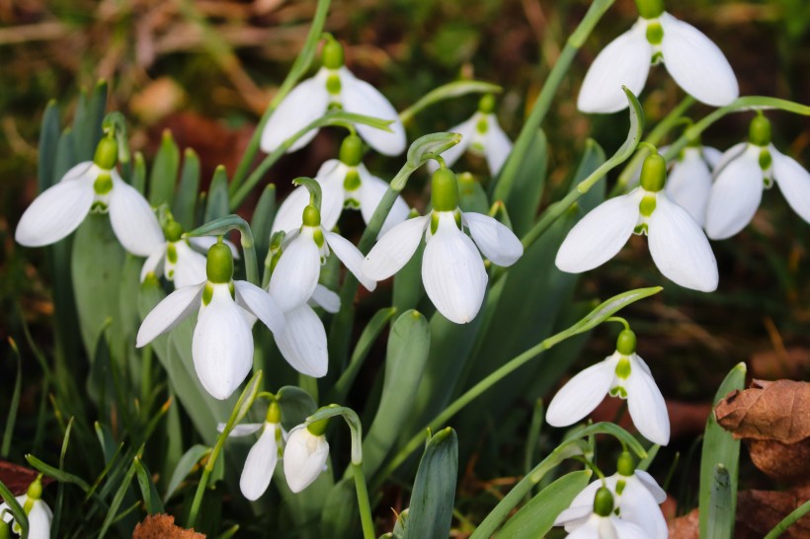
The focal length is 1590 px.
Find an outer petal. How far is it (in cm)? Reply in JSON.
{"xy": [221, 345], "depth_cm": 33.0}
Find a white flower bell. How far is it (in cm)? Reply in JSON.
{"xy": [447, 251], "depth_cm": 33.9}
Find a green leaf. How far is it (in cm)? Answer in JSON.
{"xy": [544, 507], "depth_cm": 35.0}
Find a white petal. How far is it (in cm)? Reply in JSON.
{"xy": [453, 271], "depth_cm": 33.7}
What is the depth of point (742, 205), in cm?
39.8
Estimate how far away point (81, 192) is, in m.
0.38
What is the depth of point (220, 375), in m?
0.33
